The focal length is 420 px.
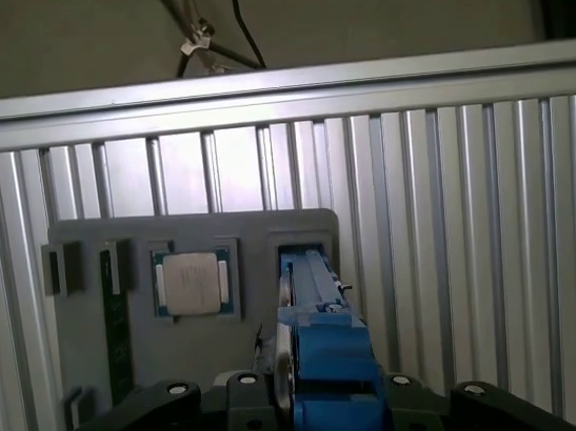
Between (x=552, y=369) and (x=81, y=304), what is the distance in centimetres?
34.6

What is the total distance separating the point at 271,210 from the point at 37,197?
0.555 ft

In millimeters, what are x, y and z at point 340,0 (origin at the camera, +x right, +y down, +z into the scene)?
(135, -557, 1092)

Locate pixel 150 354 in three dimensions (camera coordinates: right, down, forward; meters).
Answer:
(-0.099, 0.100, 0.292)

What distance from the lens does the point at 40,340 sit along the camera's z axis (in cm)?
29.6

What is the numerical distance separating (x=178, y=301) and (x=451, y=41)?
1.083 m

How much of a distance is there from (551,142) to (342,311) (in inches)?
9.94

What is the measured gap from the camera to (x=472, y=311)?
30.4 cm

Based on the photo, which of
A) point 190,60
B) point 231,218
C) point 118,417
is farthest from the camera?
point 190,60

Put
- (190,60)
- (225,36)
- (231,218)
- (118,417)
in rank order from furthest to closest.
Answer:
1. (225,36)
2. (190,60)
3. (231,218)
4. (118,417)

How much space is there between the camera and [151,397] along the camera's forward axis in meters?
0.100

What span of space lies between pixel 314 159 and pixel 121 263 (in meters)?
0.151

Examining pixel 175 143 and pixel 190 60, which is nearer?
pixel 175 143

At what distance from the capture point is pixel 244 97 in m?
0.298

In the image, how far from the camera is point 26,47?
1.101 metres

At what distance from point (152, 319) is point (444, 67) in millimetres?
275

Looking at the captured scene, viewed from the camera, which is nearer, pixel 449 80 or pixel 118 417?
pixel 118 417

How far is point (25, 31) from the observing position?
1.101 meters

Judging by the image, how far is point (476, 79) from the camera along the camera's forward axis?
1.002 feet

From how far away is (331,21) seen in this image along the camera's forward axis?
1092mm

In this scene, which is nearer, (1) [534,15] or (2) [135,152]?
(2) [135,152]

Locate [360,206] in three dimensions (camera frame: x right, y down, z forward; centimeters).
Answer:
(5.2, -0.6, 30.1)

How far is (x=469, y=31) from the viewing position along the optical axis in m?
1.097
